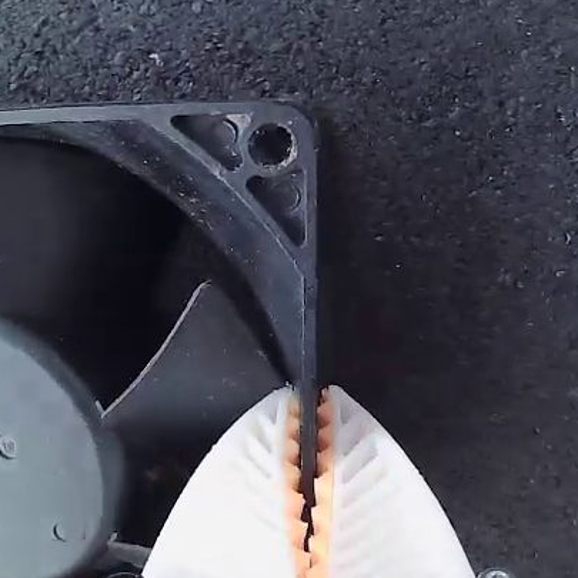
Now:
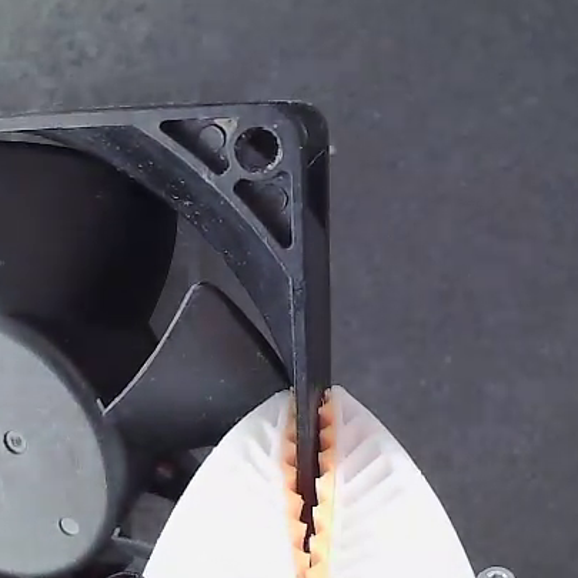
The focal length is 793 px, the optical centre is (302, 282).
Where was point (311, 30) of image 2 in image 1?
out of view
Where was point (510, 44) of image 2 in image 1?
out of view
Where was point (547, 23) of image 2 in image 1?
out of view
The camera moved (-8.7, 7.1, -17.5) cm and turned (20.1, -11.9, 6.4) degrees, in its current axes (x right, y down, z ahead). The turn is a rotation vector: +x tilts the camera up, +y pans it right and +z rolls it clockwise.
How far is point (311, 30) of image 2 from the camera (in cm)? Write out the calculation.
Same point in image 1: out of view, so can't triangulate
Estimated depth ~ 32.3 cm
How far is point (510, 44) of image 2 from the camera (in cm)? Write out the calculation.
Same point in image 1: out of view, so can't triangulate
Estimated depth ~ 29.8 cm
